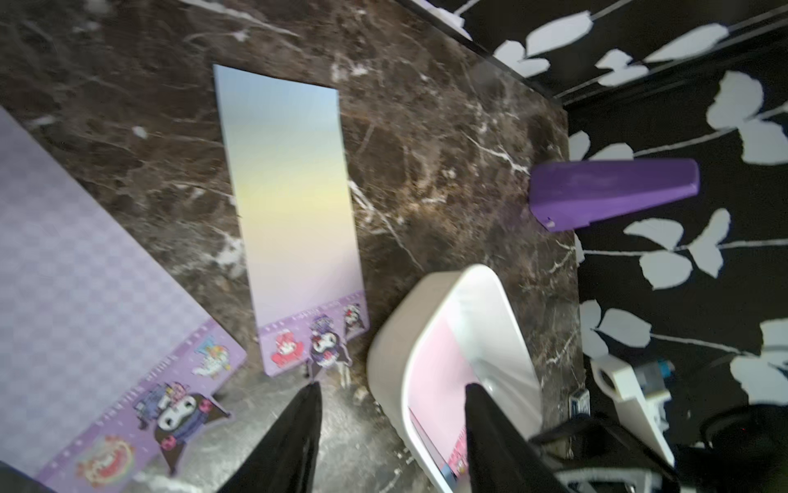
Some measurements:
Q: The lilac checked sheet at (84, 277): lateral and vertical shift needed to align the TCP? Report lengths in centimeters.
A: Left by 16.0 centimetres; up by 0.5 centimetres.
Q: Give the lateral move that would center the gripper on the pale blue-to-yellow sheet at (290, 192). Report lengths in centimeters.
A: Left by 7.6 centimetres.
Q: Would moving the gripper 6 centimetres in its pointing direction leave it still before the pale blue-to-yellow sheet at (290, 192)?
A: Yes.
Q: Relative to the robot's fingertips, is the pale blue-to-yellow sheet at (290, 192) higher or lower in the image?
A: Higher.
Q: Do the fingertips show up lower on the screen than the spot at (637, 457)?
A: No.
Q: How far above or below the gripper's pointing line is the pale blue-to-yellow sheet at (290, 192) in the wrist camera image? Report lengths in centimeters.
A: Up by 2.1 centimetres.
